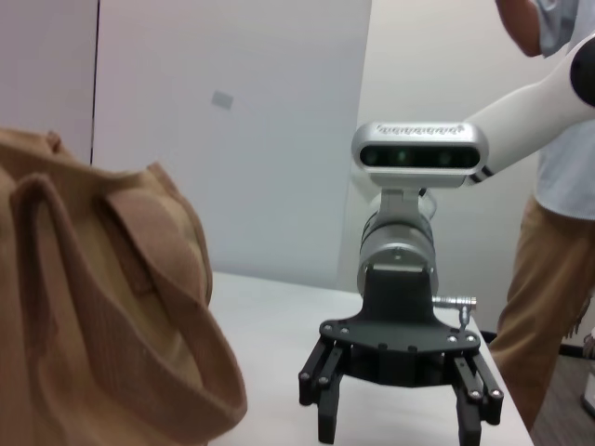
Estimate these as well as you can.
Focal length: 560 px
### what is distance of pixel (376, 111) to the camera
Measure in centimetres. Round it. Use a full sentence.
The z-distance from the camera to pixel (376, 111) is 223 centimetres.

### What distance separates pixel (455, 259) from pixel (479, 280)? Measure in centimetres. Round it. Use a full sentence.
In the real scene, pixel (455, 259) and pixel (479, 280) are separated by 15 centimetres, point to point.

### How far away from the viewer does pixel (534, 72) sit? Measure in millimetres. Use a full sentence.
Relative to the camera, pixel (534, 72) sits at a depth of 2196 millimetres.

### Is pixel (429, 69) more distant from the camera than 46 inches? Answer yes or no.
Yes.

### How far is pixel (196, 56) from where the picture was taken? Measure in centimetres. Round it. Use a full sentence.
In camera coordinates, pixel (196, 56) has a depth of 90 centimetres.

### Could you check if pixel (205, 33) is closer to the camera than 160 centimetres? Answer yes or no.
Yes.

